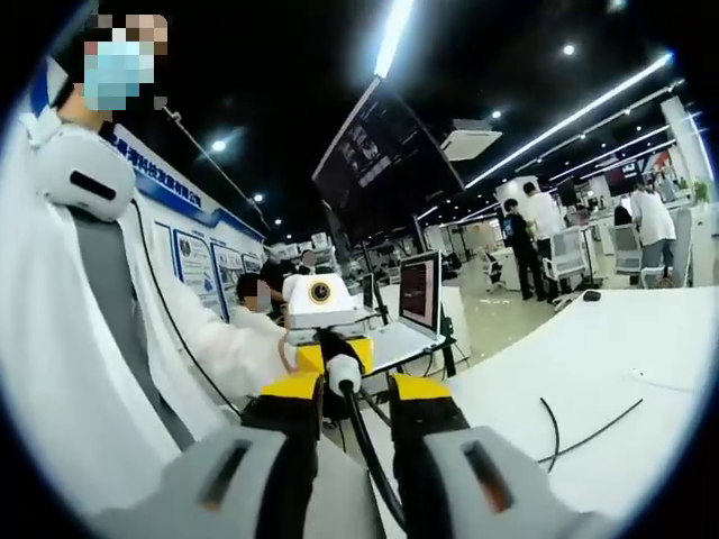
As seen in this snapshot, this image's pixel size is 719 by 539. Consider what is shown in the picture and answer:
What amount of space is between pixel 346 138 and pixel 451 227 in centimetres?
557.2

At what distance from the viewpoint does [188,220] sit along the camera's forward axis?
1900 mm

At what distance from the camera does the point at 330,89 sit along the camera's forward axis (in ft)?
5.895

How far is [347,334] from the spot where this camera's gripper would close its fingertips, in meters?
0.113

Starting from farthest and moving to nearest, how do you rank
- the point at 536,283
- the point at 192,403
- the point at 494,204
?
the point at 494,204
the point at 536,283
the point at 192,403

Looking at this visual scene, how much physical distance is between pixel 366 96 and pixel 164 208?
80.11 inches

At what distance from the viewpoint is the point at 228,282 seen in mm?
2451

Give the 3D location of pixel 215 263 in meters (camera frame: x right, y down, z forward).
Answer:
(-1.588, -0.072, 2.256)

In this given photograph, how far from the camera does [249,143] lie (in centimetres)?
225.0

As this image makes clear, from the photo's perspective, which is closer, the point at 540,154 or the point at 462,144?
the point at 462,144

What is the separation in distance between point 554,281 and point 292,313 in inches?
129.51

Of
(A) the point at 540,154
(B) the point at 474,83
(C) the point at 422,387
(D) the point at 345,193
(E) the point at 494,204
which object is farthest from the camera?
(E) the point at 494,204

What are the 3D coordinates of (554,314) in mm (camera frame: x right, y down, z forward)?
(2363, 548, 2114)

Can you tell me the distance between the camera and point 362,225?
0.878 meters

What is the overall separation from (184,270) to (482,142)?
4.078m

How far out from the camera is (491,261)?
13.192 ft

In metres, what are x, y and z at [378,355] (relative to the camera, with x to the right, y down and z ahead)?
(0.052, 0.242, 0.638)

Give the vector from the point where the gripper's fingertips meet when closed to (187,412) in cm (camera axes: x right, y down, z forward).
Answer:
(-20.2, 10.2, 5.4)

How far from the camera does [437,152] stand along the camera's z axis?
1.520ft

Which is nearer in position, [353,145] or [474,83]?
[353,145]

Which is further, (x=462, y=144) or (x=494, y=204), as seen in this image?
(x=494, y=204)

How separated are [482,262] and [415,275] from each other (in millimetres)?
4235

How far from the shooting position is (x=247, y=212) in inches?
138.12

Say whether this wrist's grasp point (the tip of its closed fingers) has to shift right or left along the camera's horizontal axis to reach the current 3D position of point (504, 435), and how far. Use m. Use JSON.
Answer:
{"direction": "right", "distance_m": 0.281}

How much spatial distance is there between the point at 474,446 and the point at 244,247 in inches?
144.38

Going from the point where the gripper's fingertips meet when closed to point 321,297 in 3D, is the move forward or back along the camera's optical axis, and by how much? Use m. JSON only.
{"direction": "forward", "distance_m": 0.143}

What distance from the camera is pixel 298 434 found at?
62 millimetres
